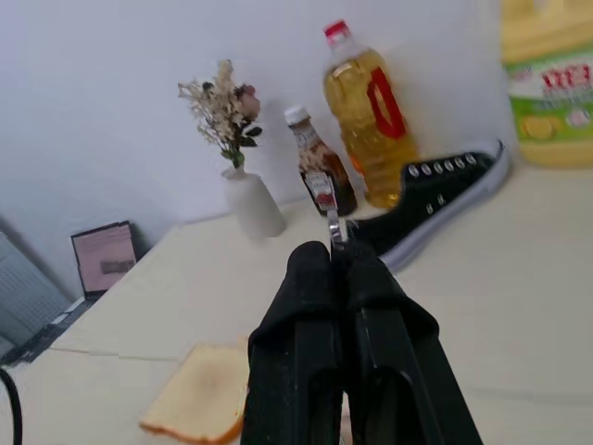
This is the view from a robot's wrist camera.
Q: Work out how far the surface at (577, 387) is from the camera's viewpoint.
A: The surface at (577, 387) sits about 25.2cm away.
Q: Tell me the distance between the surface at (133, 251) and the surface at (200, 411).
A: Estimated: 77.1cm.
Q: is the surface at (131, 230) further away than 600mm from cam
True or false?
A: True.
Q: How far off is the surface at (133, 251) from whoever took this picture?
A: Around 104.6cm.
